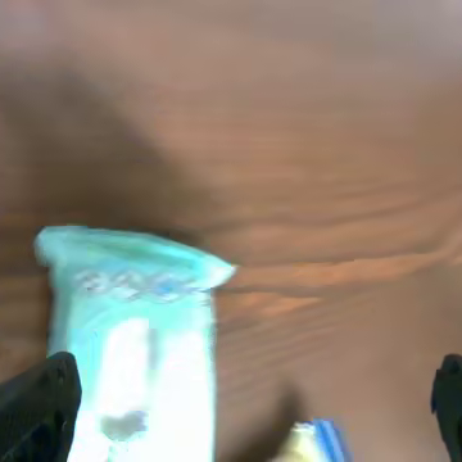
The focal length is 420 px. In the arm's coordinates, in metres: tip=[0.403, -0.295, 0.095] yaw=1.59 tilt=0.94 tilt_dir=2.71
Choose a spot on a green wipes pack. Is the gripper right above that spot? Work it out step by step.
Green wipes pack: at (135, 340)
Going straight down, the gripper lands at: (148, 381)
Offset right in the picture ≈ -0.007 m
Offset up in the picture ≈ 0.014 m
Picture right, in the arm's axes = (cos(yaw), sin(yaw)) = (cos(1.59), sin(1.59)) = (-0.019, 1.000)
Picture up, in the arm's axes = (-sin(yaw), cos(yaw)) = (-1.000, -0.019)
Move = offset right × picture right + offset up × picture up = -0.007 × (-0.019, 1.000) + 0.014 × (-1.000, -0.019) = (-0.014, -0.007) m
Goal = tip + move = (0.403, -0.295) + (-0.014, -0.007) = (0.389, -0.302) m
Distance to move = √((-0.014)² + (-0.007)²) = 0.016 m
Lined up (within 0.02 m)? 0.016 < 0.02, so yes
